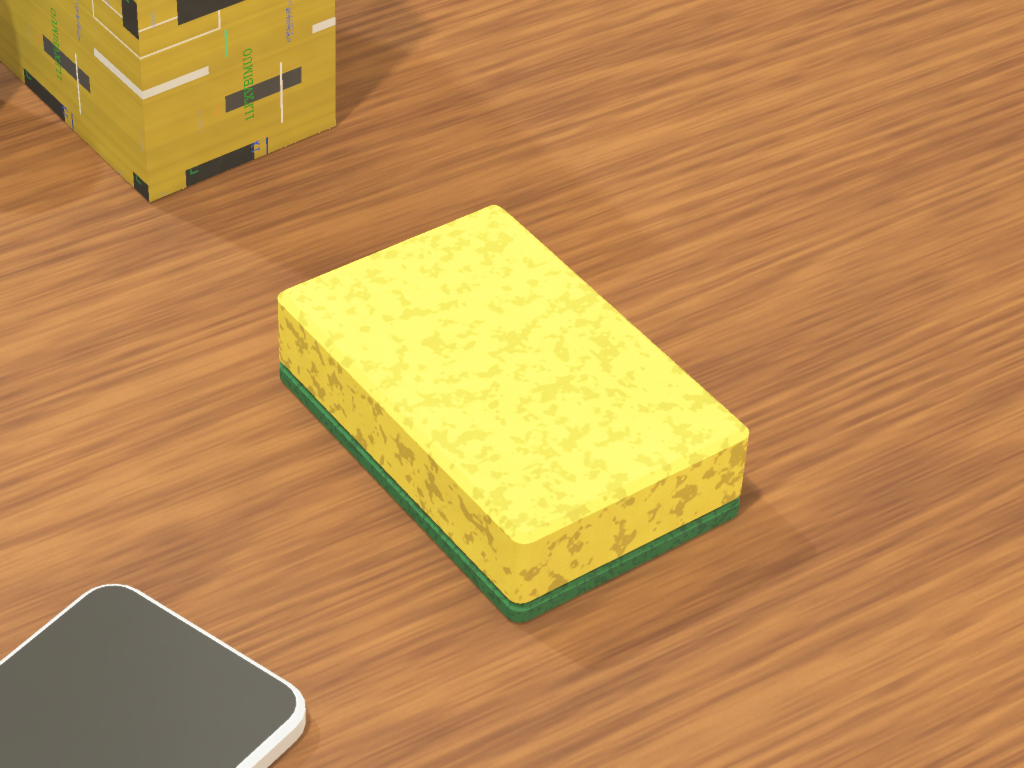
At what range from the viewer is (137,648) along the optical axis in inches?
25.59

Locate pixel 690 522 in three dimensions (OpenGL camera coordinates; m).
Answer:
(0.046, -0.036, -0.693)

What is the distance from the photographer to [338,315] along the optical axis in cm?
71.0

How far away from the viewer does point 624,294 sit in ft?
2.52

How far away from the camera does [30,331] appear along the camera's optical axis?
74.7 centimetres

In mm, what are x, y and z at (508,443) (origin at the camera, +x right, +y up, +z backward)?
(-1, -15, -676)

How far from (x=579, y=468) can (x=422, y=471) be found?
0.135ft

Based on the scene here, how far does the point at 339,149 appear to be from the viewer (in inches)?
32.10

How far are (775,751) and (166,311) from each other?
22.4 centimetres

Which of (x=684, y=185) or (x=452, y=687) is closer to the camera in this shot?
(x=452, y=687)

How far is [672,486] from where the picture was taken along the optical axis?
676mm

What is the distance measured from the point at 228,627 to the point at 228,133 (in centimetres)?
18.7

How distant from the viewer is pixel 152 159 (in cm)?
78.2

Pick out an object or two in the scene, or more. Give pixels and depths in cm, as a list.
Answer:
- sponge [510, 410]: 68.5 cm

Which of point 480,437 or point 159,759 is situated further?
point 480,437

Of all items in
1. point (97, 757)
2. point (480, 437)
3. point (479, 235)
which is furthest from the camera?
point (479, 235)

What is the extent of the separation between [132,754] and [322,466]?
11.4cm

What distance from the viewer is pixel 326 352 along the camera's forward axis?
2.307 feet
